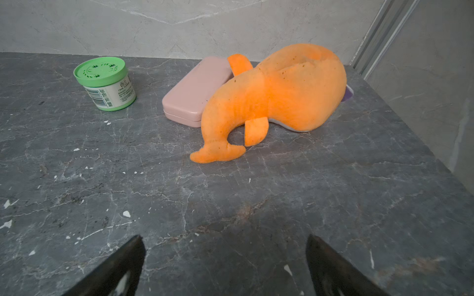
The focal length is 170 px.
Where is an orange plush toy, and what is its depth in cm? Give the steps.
Location: (277, 100)
Endpoints: (201, 119), (343, 66)
Apparent span = √((343 - 201)² + (119 - 66)²) = 152 px
Real span ≈ 18.0 cm
Distance = focal length × real span / apparent span = 170 × 18.0 / 152 = 20.1 cm
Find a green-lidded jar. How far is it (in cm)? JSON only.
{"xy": [105, 83], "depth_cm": 22.6}
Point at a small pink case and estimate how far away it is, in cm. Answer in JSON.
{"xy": [195, 89], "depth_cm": 25.3}
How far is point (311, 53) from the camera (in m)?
0.201
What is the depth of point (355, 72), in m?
0.375
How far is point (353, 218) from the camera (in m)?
0.174
